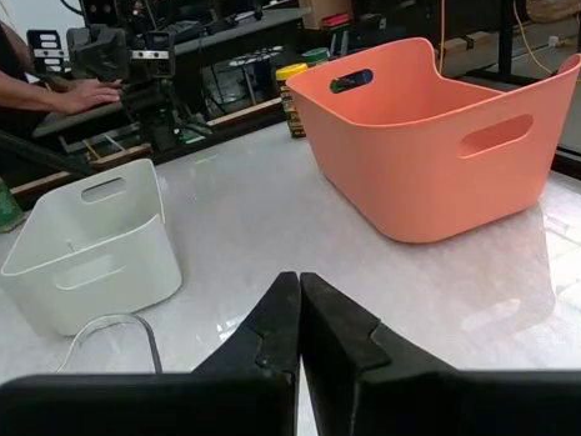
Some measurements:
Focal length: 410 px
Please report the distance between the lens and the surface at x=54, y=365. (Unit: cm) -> About 33 centimeters
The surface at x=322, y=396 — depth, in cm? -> About 8 centimeters
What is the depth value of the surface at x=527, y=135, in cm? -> About 32 centimeters
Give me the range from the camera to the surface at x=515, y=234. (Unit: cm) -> About 35 centimeters
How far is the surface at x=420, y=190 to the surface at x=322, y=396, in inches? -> About 10 inches
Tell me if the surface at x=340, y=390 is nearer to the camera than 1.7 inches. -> No
